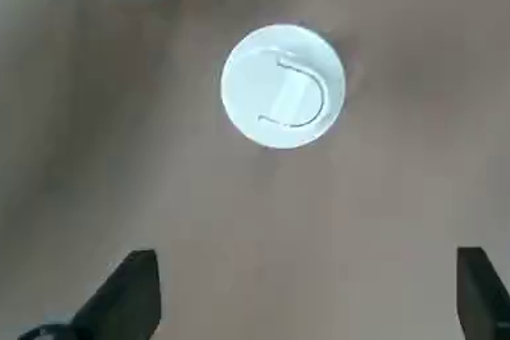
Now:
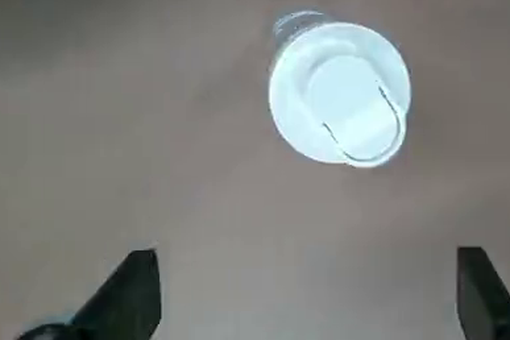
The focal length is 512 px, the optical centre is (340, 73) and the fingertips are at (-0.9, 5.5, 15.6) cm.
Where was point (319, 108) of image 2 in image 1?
[249, 106]
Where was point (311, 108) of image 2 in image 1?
[242, 112]
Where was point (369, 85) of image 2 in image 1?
[274, 66]
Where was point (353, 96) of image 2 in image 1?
[267, 82]
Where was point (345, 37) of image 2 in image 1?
[253, 45]
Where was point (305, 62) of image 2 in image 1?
[227, 79]
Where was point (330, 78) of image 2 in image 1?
[240, 79]
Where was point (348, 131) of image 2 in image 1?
[280, 110]
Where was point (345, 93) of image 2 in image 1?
[259, 83]
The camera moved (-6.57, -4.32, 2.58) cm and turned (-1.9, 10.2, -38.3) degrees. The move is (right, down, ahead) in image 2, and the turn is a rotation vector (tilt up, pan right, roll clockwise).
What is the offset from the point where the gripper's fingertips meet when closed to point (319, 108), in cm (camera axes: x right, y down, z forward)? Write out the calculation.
Same point in image 1: (249, 106)
Lens distortion: small
Corrected for the turn = (249, 106) rotated by (1.9, -10.2, 38.3) degrees = (162, -6)
Disparity in x = 162 - 319 = -157 px
Pixels from centre = 162 - 340 = -178 px
Depth = (focal length · move right - pixels from centre · move ahead) / disparity = (512 · (-6.57) - (-178) · 2.58) / (-157) = (-3363.84 - (-459.24)) / (-157) = -2904.6 / (-157) = 18.5 cm
Right of the camera = (x - centre x) · depth / focal length = (319 - 340) · 18.5 / 512 = -0.8 cm
Down from the camera = (y - centre y) · depth / focal length = (108 - 73) · 18.5 / 512 = 1.3 cm
Offset = (right, down, depth) - fingertips = (-0.8, 1.3, 18.5) - (-0.9, 5.5, 15.6) = (0.1, -4.2, 2.9) cm
Between the fingers? no
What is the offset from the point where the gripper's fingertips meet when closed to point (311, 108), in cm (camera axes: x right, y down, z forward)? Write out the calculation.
Same point in image 1: (242, 112)
Lens distortion: small
Corrected for the turn = (242, 112) rotated by (1.9, -10.2, 38.3) degrees = (152, -5)
Disparity in x = 152 - 311 = -159 px
Pixels from centre = 152 - 340 = -188 px
Depth = (focal length · move right - pixels from centre · move ahead) / disparity = (512 · (-6.57) - (-188) · 2.58) / (-159) = (-3363.84 - (-485.04)) / (-159) = -2878.8 / (-159) = 18.1 cm
Right of the camera = (x - centre x) · depth / focal length = (311 - 340) · 18.1 / 512 = -1.0 cm
Down from the camera = (y - centre y) · depth / focal length = (108 - 73) · 18.1 / 512 = 1.2 cm
Offset = (right, down, depth) - fingertips = (-1.0, 1.2, 18.1) - (-0.9, 5.5, 15.6) = (-0.1, -4.3, 2.5) cm
Between the fingers? no
